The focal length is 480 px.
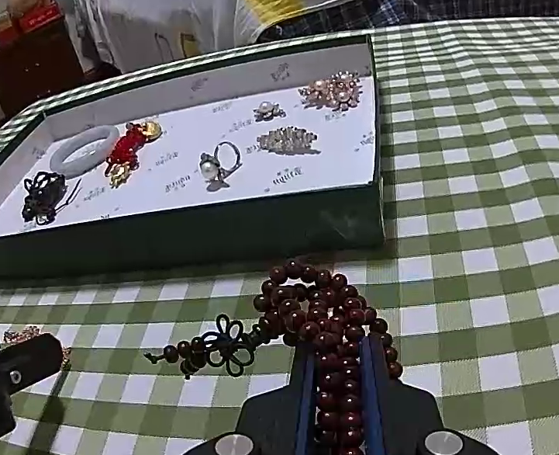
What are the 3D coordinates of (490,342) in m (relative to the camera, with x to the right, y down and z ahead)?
(0.077, 0.043, 0.160)

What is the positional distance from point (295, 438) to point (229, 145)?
0.263 m

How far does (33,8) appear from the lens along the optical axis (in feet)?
6.187

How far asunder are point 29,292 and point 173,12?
681 millimetres

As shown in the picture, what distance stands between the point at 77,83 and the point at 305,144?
2.140 m

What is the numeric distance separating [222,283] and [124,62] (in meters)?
1.493

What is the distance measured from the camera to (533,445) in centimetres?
12.5

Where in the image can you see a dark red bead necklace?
[340, 328]

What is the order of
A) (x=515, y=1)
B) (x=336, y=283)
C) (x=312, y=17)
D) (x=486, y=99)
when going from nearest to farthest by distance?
(x=336, y=283)
(x=486, y=99)
(x=312, y=17)
(x=515, y=1)

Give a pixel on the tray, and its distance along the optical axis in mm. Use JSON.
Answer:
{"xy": [177, 244], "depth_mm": 230}

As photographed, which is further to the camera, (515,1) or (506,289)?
(515,1)

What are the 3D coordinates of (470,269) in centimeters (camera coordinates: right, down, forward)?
(8.0, 1.8, 19.0)

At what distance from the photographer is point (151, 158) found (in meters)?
0.345

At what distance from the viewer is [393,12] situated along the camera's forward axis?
0.647 meters

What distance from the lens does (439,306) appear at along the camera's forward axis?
18.1 centimetres

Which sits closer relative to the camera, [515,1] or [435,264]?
[435,264]

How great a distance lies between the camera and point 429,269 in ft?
0.648

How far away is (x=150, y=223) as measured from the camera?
222 mm

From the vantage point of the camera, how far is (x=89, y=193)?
1.090ft
